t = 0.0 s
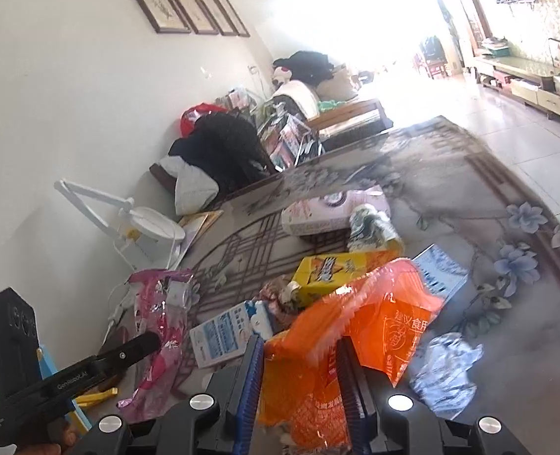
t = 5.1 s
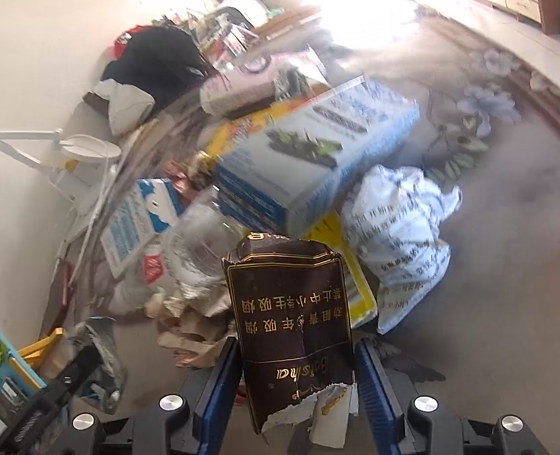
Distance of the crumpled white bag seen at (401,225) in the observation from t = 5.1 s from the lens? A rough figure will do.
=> ~12 centimeters
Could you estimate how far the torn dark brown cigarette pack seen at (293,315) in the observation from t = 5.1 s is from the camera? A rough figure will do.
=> ~10 centimeters
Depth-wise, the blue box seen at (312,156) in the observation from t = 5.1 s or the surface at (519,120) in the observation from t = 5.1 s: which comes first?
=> the blue box seen at (312,156) in the observation from t = 5.1 s
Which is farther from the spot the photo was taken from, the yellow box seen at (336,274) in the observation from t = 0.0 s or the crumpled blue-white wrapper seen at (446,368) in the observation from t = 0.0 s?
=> the yellow box
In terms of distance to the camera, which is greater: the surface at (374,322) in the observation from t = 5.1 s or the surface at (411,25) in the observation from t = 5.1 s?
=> the surface at (411,25) in the observation from t = 5.1 s
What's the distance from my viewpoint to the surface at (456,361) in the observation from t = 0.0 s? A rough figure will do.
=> ~17 centimeters
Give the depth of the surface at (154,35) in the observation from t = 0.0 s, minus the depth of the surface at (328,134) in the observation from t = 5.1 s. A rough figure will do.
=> 107 centimeters
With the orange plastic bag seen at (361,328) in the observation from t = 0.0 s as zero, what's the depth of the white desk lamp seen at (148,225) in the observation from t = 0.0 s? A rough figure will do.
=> ~58 centimeters
